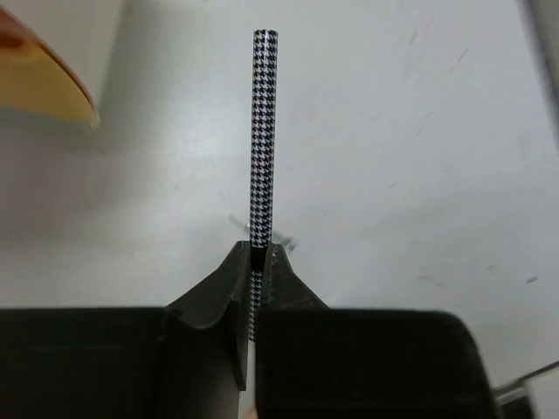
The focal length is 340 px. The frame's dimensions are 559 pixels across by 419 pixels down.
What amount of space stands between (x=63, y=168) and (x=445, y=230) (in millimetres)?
389

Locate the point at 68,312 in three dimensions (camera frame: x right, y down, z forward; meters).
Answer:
(-0.021, 0.010, 0.034)

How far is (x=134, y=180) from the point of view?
1.032 feet

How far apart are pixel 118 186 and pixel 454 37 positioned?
1.333 feet

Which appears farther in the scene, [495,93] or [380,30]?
[495,93]

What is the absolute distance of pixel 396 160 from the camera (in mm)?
370

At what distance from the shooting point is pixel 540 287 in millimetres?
397

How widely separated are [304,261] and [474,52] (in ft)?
1.05

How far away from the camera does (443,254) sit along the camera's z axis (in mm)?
374

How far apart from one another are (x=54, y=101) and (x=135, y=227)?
0.14 metres

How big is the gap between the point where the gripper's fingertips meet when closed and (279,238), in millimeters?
189

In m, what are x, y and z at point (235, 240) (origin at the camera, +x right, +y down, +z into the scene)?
(-0.036, 0.026, 0.330)

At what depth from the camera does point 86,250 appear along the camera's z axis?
30.2 cm

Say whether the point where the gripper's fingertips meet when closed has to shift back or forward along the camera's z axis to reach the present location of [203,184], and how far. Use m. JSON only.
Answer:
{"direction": "forward", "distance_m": 0.178}

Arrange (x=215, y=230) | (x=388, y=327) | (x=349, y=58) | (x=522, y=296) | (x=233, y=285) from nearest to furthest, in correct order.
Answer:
(x=388, y=327), (x=233, y=285), (x=215, y=230), (x=349, y=58), (x=522, y=296)

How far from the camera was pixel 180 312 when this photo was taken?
0.08m

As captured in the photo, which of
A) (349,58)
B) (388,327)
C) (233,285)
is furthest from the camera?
(349,58)

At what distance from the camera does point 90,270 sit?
30.2 cm

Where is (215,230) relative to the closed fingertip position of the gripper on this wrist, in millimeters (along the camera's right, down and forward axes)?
(-49, 0, 177)

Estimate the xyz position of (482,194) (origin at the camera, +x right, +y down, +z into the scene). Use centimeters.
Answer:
(24.0, -2.1, 39.0)

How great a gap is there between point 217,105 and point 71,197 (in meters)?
0.16

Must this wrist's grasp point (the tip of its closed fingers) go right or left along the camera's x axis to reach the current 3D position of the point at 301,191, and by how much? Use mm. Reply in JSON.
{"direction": "right", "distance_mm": 34}

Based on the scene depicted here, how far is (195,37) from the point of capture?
0.34 m

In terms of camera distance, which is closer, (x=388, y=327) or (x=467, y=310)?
(x=388, y=327)

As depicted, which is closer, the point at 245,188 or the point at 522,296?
the point at 245,188

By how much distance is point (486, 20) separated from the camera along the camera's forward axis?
40.8 centimetres

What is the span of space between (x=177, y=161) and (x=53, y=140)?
109 millimetres
